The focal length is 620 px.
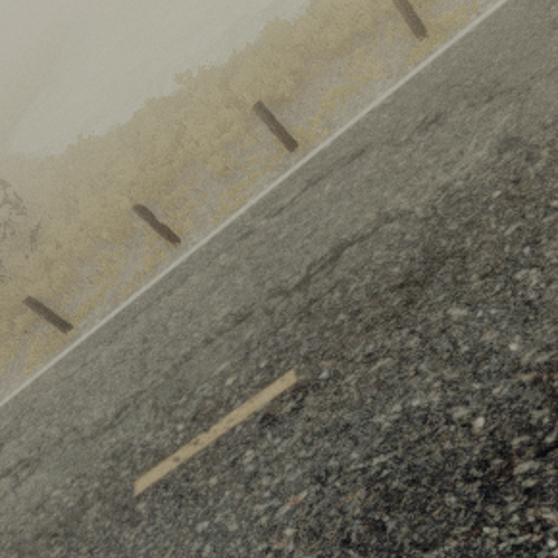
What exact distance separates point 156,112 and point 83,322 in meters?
6.26

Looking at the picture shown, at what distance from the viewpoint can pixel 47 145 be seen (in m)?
22.5

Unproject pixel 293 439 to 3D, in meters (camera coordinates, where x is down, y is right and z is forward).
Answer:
(1.45, 0.10, 5.98)

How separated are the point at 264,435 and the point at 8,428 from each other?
545cm

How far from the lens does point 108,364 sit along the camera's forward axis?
8.93 meters

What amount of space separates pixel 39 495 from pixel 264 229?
177 inches

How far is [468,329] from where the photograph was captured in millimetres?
5527

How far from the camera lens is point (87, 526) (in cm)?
703

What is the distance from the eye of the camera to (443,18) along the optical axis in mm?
9047

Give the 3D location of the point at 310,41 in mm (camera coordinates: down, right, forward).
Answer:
(-4538, 576, 11316)

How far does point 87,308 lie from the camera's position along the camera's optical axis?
10900 millimetres

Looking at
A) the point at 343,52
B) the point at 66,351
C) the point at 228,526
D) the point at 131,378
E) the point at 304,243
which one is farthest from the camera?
the point at 343,52

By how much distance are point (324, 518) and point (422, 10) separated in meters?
8.07

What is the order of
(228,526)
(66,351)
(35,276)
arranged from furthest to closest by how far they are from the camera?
(35,276) > (66,351) > (228,526)

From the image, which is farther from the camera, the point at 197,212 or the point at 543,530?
the point at 197,212

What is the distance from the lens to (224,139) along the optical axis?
11.4 meters

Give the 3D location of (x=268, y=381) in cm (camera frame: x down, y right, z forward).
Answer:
(103, -14, 662)

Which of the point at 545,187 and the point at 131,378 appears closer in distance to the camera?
the point at 545,187

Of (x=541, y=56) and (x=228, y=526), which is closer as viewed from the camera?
(x=228, y=526)

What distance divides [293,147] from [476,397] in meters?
5.66

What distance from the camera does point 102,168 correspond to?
14891 mm

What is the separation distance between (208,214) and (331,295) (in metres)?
4.11
